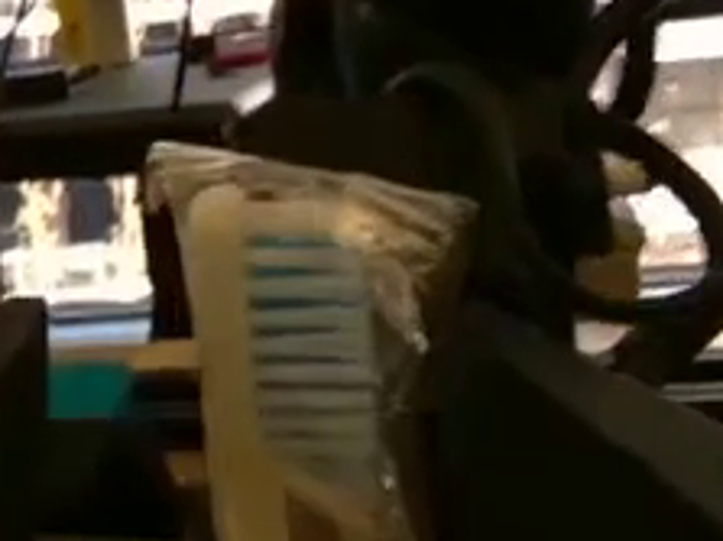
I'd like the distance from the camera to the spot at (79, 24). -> 49.9 in
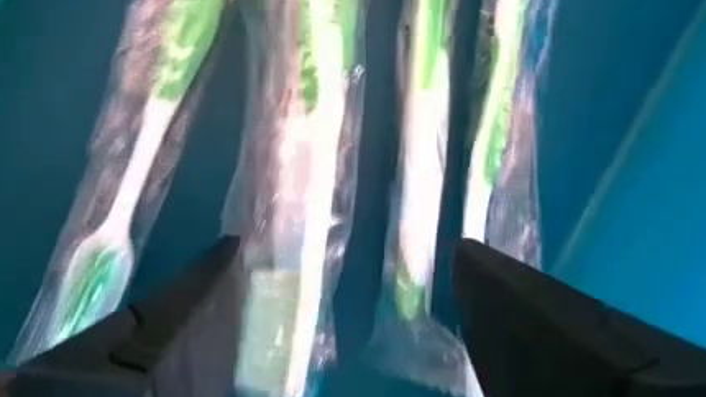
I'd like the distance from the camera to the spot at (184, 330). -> 2.6 in
